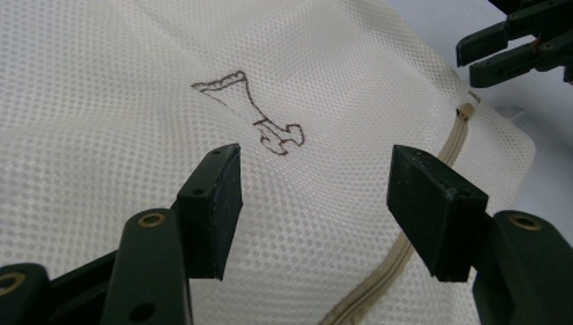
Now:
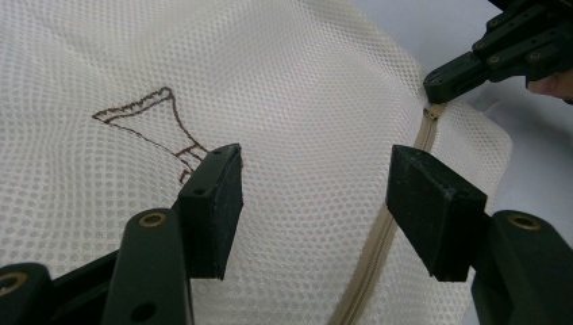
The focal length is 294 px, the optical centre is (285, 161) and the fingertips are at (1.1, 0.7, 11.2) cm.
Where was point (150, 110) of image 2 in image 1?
[228, 88]
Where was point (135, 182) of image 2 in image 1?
[225, 140]
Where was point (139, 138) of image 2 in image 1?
[226, 108]
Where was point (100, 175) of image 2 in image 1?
[198, 132]
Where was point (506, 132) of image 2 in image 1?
[529, 137]
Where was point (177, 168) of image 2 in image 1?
[256, 134]
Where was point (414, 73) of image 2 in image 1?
[449, 78]
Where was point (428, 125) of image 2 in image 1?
[460, 124]
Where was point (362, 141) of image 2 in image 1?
[403, 132]
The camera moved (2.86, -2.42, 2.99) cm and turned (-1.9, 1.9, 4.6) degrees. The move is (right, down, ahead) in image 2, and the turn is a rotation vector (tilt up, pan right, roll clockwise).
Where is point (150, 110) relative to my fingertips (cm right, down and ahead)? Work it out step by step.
Match in image 1: (228, 88)
Lens distortion: small
Without the rotation = (228, 88) rotated by (1.9, -1.9, -4.6) degrees = (211, 82)
Disparity in x = 211 - 150 = 61 px
Pixels from centre = 211 - 285 = -74 px
Depth = (focal length * move right - pixels from centre * move ahead) / disparity = (294 * 2.86 - (-74) * 2.99) / 61 = (840.84 - (-221.26)) / 61 = 1062.1 / 61 = 17.4 cm
Right of the camera = (x - centre x) * depth / focal length = (150 - 285) * 17.4 / 294 = -8.0 cm
Down from the camera = (y - centre y) * depth / focal length = (110 - 161) * 17.4 / 294 = -3.0 cm
From the fingertips = (right, down, depth) - fingertips = (-8.0, -3.0, 17.4) - (1.1, 0.7, 11.2) = (-9.1, -3.7, 6.2) cm
Would the fingertips close on that exact spot? no
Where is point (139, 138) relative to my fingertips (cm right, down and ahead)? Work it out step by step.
Match in image 1: (226, 108)
Lens distortion: small
Without the rotation = (226, 108) rotated by (1.9, -1.9, -4.6) degrees = (211, 103)
Disparity in x = 211 - 139 = 72 px
Pixels from centre = 211 - 285 = -74 px
Depth = (focal length * move right - pixels from centre * move ahead) / disparity = (294 * 2.86 - (-74) * 2.99) / 72 = (840.84 - (-221.26)) / 72 = 1062.1 / 72 = 14.8 cm
Right of the camera = (x - centre x) * depth / focal length = (139 - 285) * 14.8 / 294 = -7.3 cm
Down from the camera = (y - centre y) * depth / focal length = (138 - 161) * 14.8 / 294 = -1.2 cm
From the fingertips = (right, down, depth) - fingertips = (-7.3, -1.2, 14.8) - (1.1, 0.7, 11.2) = (-8.4, -1.9, 3.6) cm
Would the fingertips close on that exact spot? no
